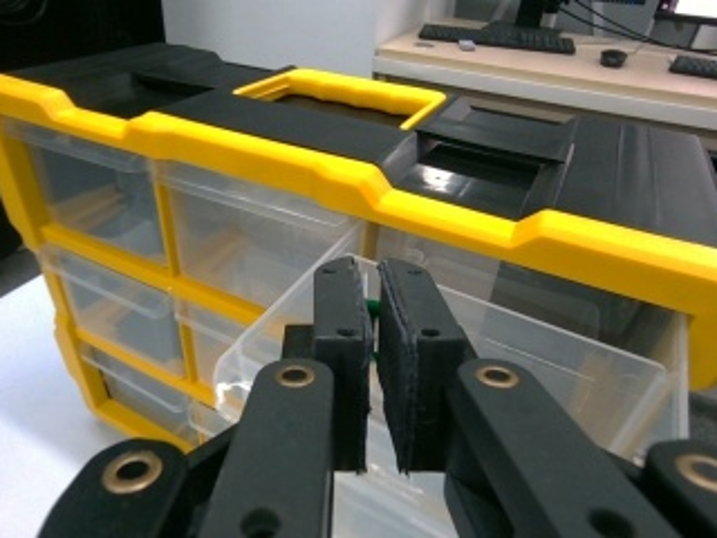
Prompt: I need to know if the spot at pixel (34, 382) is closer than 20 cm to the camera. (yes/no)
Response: no

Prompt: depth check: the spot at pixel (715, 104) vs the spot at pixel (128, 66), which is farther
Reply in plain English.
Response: I think the spot at pixel (715, 104).

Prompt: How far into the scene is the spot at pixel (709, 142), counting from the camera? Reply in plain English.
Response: Somewhere near 113.3 cm.

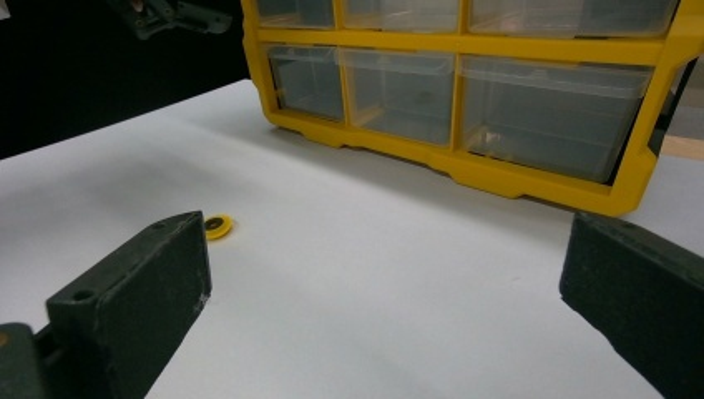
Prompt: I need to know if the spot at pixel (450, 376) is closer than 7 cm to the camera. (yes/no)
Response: no

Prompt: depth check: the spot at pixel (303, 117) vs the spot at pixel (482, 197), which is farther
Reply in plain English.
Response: I think the spot at pixel (303, 117).

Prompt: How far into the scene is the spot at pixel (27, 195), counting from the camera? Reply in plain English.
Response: Somewhere near 38.2 cm.

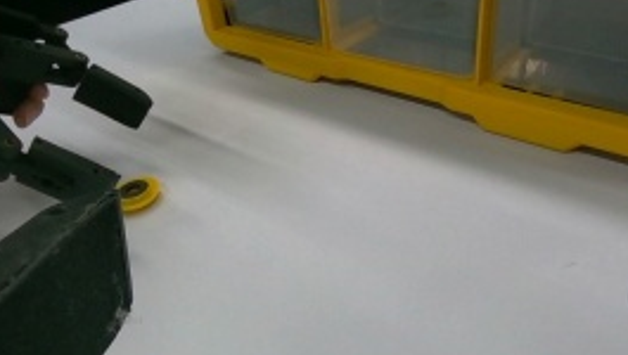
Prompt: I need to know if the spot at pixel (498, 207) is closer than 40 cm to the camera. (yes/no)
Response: yes

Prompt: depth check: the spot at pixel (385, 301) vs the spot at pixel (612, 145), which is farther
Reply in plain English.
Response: I think the spot at pixel (612, 145).

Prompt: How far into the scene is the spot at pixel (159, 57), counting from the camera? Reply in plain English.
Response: Somewhere near 47.7 cm.

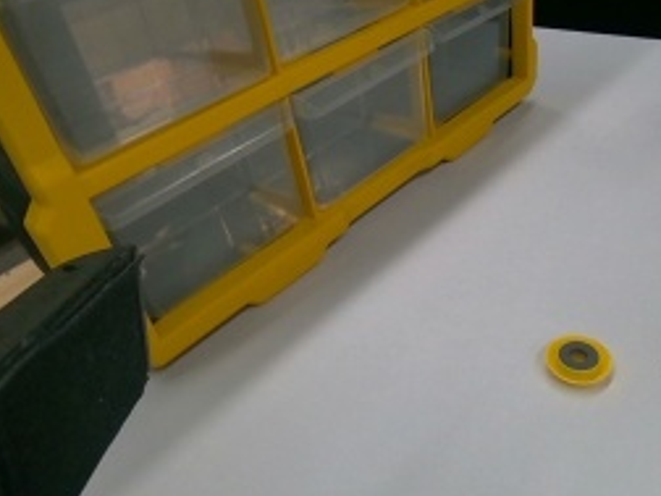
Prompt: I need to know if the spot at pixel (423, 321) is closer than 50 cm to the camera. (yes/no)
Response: yes

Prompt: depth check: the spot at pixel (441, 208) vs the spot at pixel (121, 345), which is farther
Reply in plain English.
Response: I think the spot at pixel (441, 208).

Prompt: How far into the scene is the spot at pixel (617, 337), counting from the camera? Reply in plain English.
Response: Somewhere near 27.3 cm.

